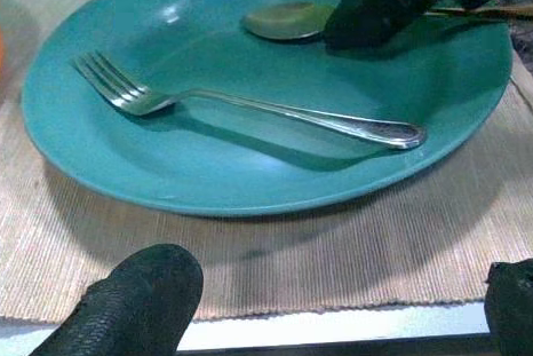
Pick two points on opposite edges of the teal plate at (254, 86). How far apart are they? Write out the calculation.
True size: about 20.9 cm
Opposite edges: (24, 86), (504, 86)
Size in pixels = 504 - 24 = 480 px
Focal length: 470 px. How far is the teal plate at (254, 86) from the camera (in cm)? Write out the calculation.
Depth = focal length * true size / size in pixels = 470 * 20.9 / 480 = 20.5 cm
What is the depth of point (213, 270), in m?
0.177
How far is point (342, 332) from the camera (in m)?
0.160
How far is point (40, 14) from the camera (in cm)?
31.4
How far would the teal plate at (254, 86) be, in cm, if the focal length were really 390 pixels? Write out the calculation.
Depth = focal length * true size / size in pixels = 390 * 20.9 / 480 = 17.0 cm
